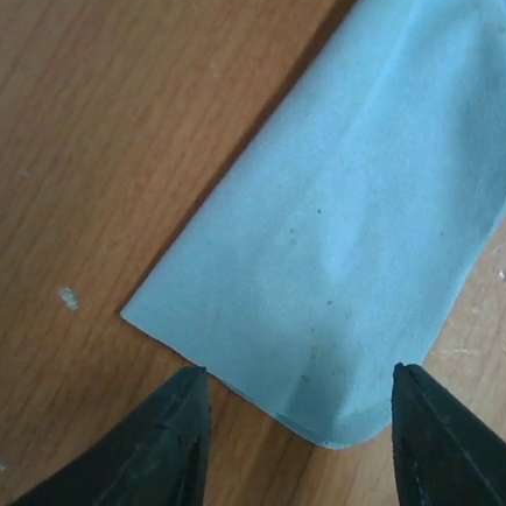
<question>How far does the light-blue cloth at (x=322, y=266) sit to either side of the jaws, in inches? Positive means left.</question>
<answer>-0.2</answer>
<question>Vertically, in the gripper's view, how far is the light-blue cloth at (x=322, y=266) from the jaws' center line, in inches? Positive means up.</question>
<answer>0.5</answer>
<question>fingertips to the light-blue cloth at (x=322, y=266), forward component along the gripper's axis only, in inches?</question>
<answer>1.3</answer>
